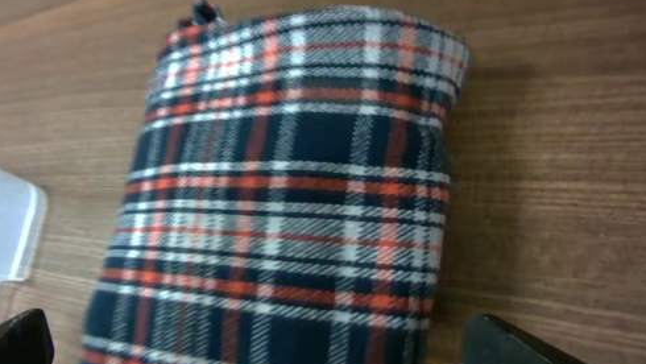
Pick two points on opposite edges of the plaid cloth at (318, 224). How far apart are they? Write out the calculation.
Real size ≈ 13.2 cm
Endpoints: (126, 195), (440, 243)
Size in pixels = √((440 − 126)² + (243 − 195)²) = 318 px
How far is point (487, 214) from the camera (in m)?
0.173
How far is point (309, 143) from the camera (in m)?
0.156
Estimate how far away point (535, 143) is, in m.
0.173
